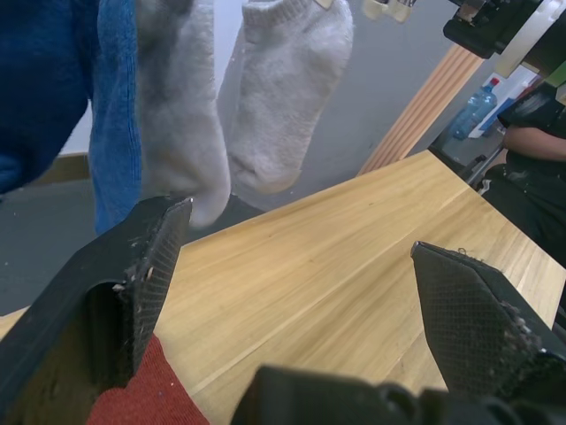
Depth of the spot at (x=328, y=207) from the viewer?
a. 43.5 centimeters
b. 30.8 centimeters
a
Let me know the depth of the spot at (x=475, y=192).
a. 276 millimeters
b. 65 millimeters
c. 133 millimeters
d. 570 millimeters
d
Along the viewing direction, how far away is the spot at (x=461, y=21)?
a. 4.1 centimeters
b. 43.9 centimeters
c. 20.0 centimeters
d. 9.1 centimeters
c
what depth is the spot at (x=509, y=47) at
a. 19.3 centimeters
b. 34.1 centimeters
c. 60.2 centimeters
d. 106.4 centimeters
a
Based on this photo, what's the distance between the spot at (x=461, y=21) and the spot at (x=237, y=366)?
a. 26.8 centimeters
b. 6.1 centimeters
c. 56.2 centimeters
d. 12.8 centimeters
a
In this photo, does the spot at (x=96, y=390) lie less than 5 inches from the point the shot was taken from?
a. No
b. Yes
b
